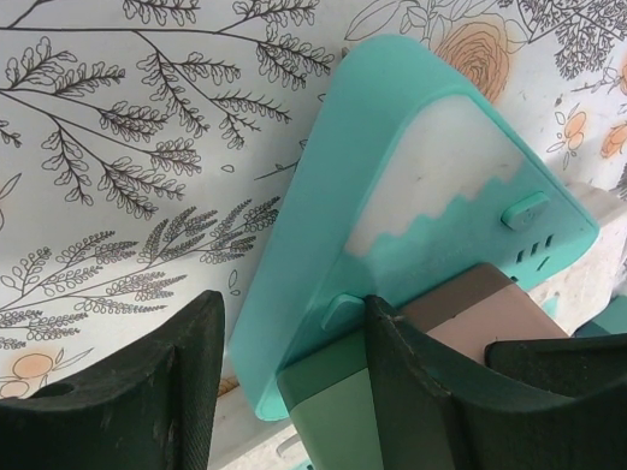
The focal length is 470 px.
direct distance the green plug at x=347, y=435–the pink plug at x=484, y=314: 5.7 centimetres
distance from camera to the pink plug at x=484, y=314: 14.9 centimetres
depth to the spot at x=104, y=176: 12.9 centimetres
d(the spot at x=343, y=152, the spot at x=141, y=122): 5.6 centimetres
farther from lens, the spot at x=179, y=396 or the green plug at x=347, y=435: The green plug at x=347, y=435
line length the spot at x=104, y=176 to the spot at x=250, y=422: 11.2 centimetres
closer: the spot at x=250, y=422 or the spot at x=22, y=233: The spot at x=22, y=233
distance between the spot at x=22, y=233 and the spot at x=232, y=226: 6.3 centimetres
